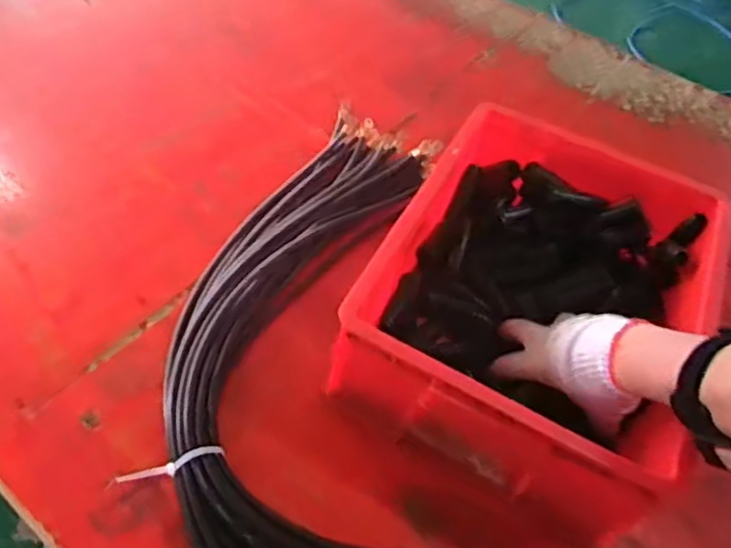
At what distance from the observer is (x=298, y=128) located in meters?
0.98

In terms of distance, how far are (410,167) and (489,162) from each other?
0.11 m

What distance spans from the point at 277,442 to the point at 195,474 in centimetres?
10.1

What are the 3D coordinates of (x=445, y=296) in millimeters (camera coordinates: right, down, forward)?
(90, 24, 799)

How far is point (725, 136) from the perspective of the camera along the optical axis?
1.15 meters

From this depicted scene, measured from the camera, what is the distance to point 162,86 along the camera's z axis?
1.00 m

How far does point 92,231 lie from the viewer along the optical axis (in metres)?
0.79

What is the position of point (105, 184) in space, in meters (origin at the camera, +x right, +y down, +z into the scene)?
(-0.343, -0.118, 0.847)

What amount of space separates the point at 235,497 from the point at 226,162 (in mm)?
495

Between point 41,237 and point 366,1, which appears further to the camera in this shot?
point 366,1

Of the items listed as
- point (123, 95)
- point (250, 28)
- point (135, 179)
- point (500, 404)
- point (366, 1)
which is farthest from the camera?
point (366, 1)

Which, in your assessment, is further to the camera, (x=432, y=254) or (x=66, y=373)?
(x=432, y=254)

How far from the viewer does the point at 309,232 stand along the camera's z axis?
805mm

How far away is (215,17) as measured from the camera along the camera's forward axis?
1142 mm

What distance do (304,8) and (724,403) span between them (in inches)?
38.86

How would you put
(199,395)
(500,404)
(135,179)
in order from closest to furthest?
(500,404) → (199,395) → (135,179)

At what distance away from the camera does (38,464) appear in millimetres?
605

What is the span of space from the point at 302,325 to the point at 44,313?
0.28 metres

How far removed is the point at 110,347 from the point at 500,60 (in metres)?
0.86

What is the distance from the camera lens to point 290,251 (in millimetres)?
778

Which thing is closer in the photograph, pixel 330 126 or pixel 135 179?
pixel 135 179

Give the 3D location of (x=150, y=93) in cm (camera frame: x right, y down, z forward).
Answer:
(-32.9, -27.6, 98.0)

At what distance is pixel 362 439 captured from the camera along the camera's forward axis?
2.228 feet
